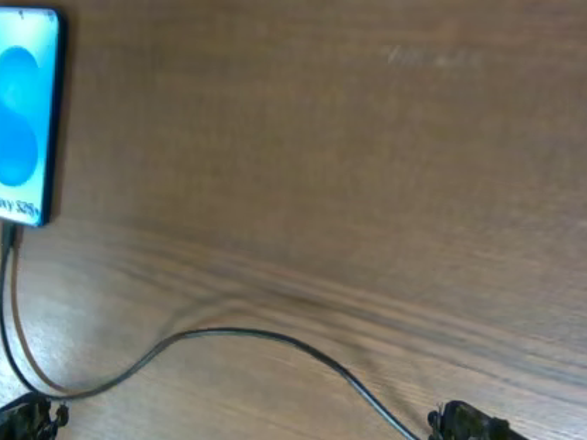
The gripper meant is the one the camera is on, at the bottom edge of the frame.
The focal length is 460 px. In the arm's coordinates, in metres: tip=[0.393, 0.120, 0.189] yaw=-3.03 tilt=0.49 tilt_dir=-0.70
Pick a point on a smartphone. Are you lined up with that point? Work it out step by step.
Smartphone: pixel (24, 28)
Going straight down, the gripper lands at: (360, 286)
Offset right in the picture ≈ -0.245 m
Offset up in the picture ≈ 0.178 m
Picture right, in the arm's axes = (cos(yaw), sin(yaw)) = (cos(-3.03), sin(-3.03)) = (-0.994, -0.111)
Picture up, in the arm's axes = (-sin(yaw), cos(yaw)) = (0.111, -0.994)
Move = offset right × picture right + offset up × picture up = -0.245 × (-0.994, -0.111) + 0.178 × (0.111, -0.994) = (0.263, -0.150) m
New position = tip + move = (0.393, 0.120) + (0.263, -0.150) = (0.656, -0.030) m
Length of the move = √(0.263² + (-0.150)²) = 0.303 m
Lined up (within 0.02 m)? 0.303 ≥ 0.02, so no
